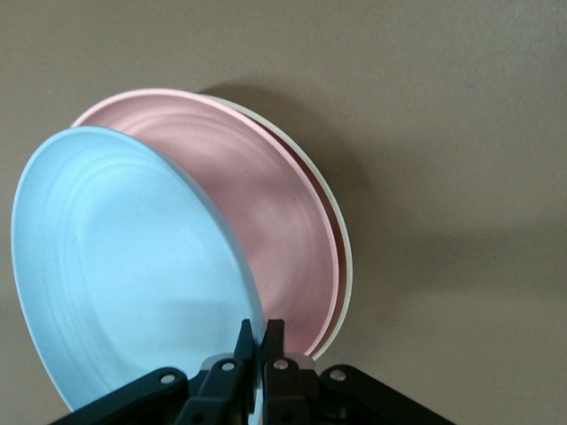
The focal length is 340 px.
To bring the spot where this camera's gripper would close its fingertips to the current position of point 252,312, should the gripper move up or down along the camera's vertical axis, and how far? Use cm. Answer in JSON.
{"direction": "up", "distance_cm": 1.8}

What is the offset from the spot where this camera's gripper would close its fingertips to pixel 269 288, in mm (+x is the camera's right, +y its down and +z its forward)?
(0, -11, 59)

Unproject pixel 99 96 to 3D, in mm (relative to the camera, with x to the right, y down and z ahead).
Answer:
(-134, -84, 244)

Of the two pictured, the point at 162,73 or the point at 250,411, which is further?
the point at 162,73

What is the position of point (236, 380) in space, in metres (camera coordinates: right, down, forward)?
(-0.016, 0.053, 0.109)

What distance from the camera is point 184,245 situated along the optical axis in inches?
7.45

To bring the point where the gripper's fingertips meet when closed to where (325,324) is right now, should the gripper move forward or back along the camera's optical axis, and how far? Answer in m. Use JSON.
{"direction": "forward", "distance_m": 0.038}

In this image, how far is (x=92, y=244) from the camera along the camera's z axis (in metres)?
0.215

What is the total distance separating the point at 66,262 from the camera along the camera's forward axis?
0.730 feet

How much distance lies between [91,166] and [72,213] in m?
0.043

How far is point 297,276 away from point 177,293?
0.072 metres

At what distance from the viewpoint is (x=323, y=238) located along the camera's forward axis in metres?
0.200

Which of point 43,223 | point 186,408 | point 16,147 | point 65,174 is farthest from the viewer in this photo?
point 16,147

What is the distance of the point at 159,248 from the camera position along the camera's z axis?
197mm

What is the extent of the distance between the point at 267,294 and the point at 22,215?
0.516 feet

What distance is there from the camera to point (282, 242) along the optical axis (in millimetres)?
213

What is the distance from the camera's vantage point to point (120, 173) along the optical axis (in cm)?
18.6

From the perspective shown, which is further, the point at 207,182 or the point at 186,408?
the point at 207,182

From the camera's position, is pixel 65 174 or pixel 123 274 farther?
pixel 123 274

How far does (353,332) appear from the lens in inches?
9.00

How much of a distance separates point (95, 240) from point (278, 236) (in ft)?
0.377

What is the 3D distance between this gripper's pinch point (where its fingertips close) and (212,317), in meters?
0.042

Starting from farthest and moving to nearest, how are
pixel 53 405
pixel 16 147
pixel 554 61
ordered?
pixel 53 405 > pixel 16 147 > pixel 554 61

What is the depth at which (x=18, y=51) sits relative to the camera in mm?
254

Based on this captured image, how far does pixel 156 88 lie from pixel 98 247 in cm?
11.0

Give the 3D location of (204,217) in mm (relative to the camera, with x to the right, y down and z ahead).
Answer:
(-42, 2, 176)

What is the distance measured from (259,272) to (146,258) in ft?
0.226
